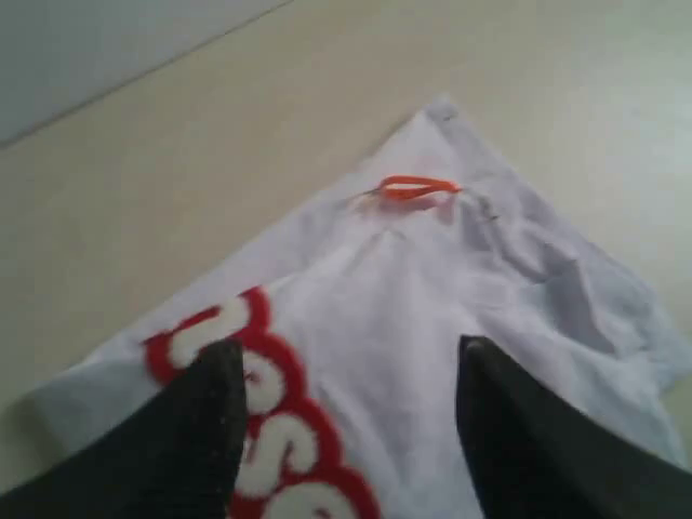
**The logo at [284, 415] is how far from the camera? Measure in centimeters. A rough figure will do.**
29 cm.

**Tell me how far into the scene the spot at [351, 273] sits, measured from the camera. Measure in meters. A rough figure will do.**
0.33 m.

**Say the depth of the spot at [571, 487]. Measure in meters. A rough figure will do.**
0.06 m.

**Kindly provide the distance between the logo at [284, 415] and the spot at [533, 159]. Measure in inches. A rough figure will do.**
10 in.

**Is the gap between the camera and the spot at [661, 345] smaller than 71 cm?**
Yep.

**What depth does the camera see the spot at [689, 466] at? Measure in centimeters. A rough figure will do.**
32 cm.

